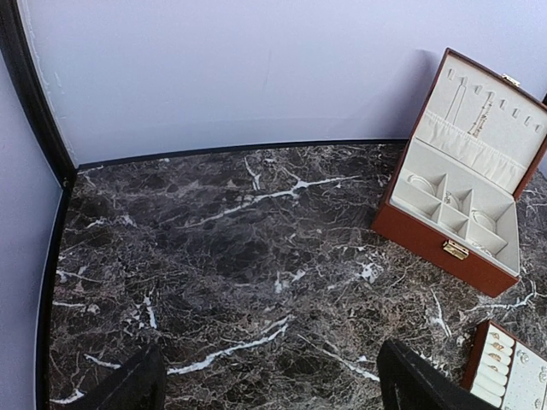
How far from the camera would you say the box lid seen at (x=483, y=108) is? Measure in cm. 37.0
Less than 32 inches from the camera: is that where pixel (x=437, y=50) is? yes
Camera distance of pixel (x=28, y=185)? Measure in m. 0.326
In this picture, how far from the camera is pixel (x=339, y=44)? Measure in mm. 384
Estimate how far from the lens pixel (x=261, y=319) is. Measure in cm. 30.3
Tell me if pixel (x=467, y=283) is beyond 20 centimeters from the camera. yes
